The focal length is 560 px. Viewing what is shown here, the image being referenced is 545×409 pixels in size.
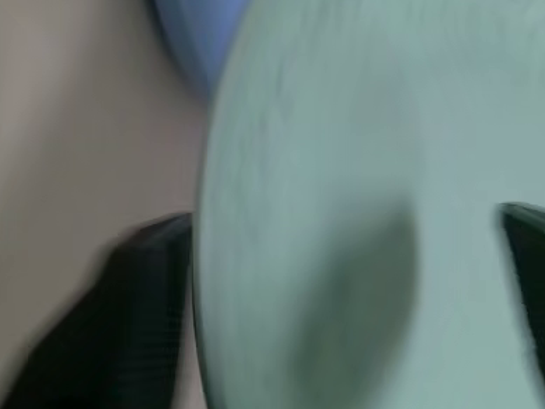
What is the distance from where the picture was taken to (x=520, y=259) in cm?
9.5

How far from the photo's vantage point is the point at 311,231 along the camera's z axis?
10.7 centimetres

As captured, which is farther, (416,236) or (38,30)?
(38,30)

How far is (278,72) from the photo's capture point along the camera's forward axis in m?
0.106

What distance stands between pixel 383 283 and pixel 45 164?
14.5cm

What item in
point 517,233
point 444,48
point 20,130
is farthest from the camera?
point 20,130

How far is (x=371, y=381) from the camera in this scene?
4.27 inches

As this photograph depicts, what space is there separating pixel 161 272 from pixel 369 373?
0.052m

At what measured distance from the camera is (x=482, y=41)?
0.141m

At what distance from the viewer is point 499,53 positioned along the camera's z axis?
0.145 metres

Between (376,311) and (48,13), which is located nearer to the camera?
(376,311)

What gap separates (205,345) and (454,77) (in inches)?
3.66

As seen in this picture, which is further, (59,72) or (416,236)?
(59,72)

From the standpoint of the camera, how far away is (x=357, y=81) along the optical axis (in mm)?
119

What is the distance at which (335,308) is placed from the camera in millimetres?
107

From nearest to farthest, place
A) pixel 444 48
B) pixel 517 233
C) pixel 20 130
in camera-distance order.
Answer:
pixel 517 233 → pixel 444 48 → pixel 20 130

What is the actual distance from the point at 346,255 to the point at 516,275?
32mm

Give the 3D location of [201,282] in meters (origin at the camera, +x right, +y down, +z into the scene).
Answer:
(-0.011, 0.012, 0.087)

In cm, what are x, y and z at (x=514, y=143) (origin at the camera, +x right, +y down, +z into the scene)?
(6.5, -1.6, 14.5)

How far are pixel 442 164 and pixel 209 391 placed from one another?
77mm

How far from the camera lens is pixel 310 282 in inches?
4.12

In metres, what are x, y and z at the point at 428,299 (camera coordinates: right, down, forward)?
(0.034, 0.021, 0.119)

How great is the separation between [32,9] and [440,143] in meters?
0.157
